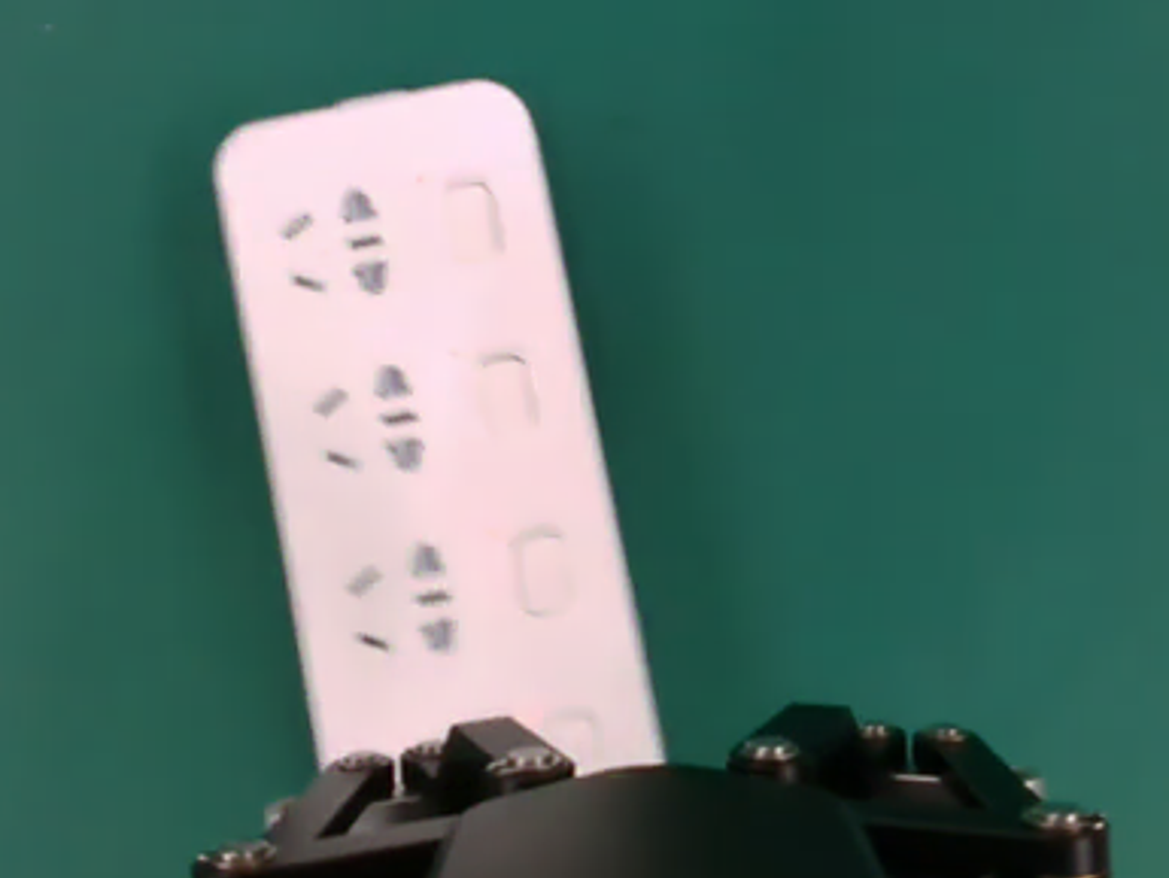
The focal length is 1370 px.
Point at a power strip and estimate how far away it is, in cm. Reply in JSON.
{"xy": [460, 590], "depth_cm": 31.1}
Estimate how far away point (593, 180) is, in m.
0.348
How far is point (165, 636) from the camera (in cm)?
33.5
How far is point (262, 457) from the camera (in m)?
0.339
